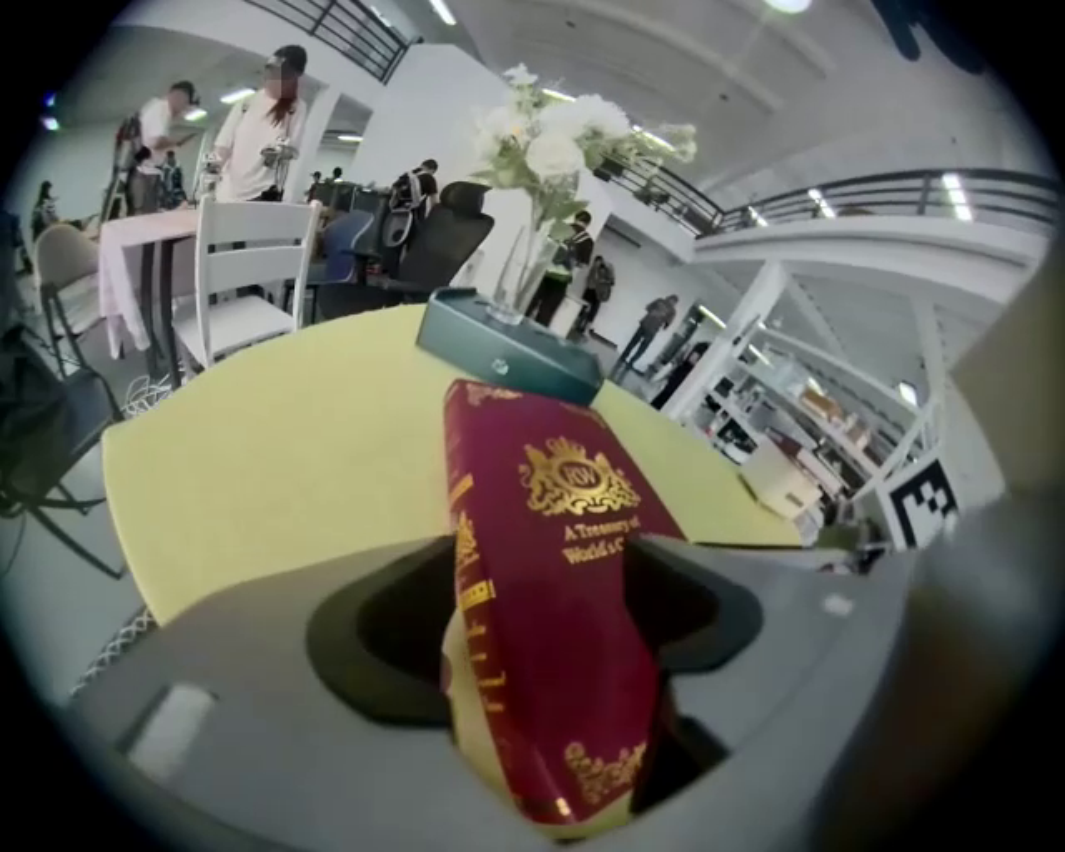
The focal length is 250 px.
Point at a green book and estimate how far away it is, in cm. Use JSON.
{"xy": [508, 346], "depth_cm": 29.7}
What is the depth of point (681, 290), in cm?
483.7
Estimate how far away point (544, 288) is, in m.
2.489
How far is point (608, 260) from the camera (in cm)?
471.9
